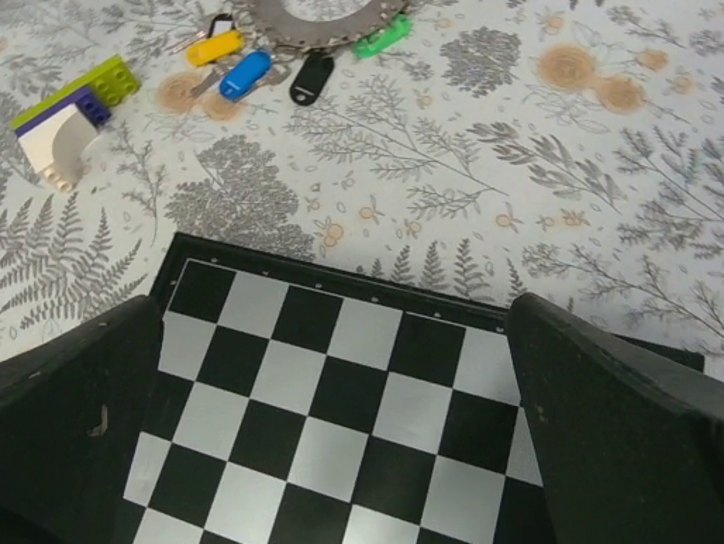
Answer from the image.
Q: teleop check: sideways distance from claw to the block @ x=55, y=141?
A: Left: 203 millimetres.
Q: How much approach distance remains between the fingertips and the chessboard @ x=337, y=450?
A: About 38 millimetres.
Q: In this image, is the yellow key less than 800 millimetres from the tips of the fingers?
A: Yes.
